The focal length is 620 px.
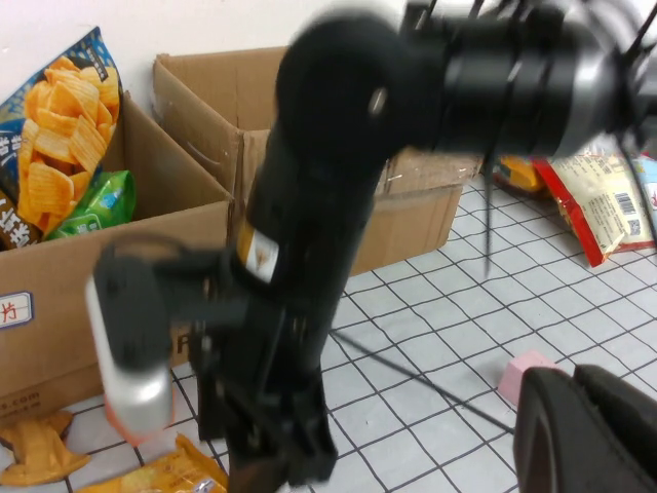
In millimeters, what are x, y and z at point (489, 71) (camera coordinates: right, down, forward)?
(61, -69, 233)

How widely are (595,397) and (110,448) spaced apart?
41.5 centimetres

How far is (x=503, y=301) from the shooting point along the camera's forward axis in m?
0.65

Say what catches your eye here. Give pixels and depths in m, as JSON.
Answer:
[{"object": "red pack", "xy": [596, 195], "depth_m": 0.741}]

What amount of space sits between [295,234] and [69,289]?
0.21 meters

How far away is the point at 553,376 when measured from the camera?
105 mm

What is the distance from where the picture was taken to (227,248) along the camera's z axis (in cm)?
29.4

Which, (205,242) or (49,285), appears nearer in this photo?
(49,285)

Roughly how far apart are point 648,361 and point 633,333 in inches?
1.58

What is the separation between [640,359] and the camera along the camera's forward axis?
1.974ft

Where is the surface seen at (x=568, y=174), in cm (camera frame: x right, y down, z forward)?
(29.6, -10.0, 76.2)

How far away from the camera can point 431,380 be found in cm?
53.8

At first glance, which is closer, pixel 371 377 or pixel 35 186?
pixel 35 186

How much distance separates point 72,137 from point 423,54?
31.2cm

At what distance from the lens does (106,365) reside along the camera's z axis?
0.23 m

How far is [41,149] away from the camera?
0.43 metres

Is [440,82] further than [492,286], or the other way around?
[492,286]

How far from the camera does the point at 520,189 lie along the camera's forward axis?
0.87 meters
